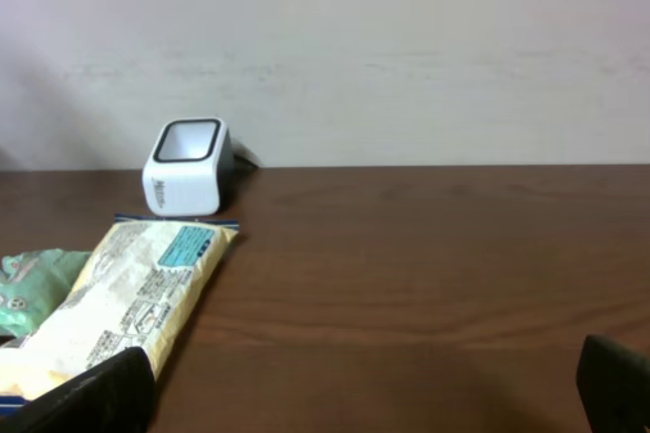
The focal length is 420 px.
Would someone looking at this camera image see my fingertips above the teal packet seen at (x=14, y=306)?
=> No.
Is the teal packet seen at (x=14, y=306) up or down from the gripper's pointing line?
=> It's down in the gripper's frame.
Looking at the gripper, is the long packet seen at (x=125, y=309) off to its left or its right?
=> Left, no doubt.
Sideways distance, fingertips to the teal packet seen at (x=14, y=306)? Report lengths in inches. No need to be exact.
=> Something like 11 in to the left.
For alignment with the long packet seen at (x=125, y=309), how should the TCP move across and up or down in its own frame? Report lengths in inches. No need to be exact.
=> Go 7 in to the left and 5 in down.
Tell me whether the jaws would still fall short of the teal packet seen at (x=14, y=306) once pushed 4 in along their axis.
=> yes
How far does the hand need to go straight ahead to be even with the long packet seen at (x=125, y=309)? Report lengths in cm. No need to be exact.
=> The long packet seen at (x=125, y=309): 19 cm.
